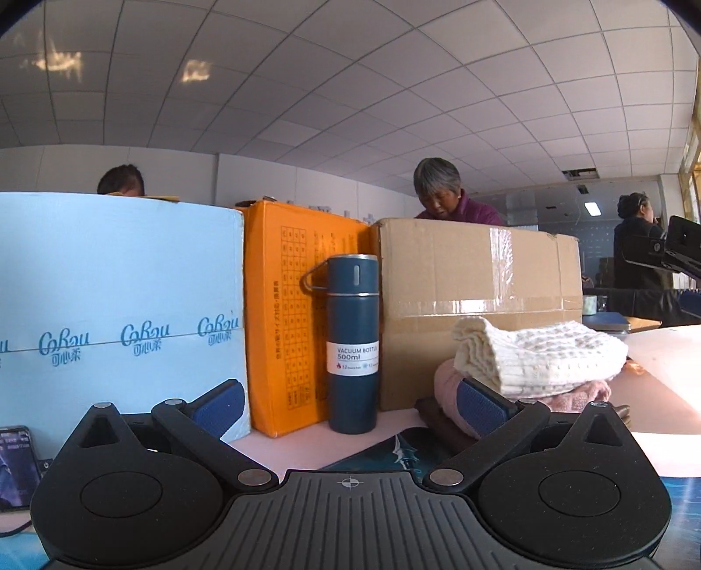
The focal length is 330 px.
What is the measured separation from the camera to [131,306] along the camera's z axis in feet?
0.863

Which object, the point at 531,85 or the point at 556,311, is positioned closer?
the point at 556,311

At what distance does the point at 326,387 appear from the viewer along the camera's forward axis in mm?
439

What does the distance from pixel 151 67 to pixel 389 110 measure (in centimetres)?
227.6

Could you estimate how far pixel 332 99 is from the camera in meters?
2.658

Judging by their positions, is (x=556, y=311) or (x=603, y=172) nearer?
(x=556, y=311)

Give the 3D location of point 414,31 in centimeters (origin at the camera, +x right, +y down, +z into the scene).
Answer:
(43.2, -186.8, 165.9)

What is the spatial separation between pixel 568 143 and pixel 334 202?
345.1 centimetres

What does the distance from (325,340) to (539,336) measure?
0.283 meters

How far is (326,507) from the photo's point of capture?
0.052 metres

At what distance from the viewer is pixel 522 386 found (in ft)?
0.878

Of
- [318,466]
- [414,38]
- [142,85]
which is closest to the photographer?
[318,466]

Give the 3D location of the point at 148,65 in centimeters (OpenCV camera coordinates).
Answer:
(-160.4, -185.7, 167.8)

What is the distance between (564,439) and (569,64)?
297.6 cm

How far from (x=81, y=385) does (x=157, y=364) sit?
8.7 centimetres

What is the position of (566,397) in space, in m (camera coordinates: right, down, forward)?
(0.228, 0.101, 0.284)

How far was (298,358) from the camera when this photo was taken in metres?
0.404

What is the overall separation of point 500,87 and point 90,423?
3211 mm

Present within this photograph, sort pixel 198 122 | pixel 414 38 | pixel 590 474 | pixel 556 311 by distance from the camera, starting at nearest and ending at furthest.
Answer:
pixel 590 474
pixel 556 311
pixel 414 38
pixel 198 122

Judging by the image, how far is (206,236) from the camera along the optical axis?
0.329 m

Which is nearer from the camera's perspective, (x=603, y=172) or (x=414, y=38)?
(x=414, y=38)

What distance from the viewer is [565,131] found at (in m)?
2.733

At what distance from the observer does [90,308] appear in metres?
0.228
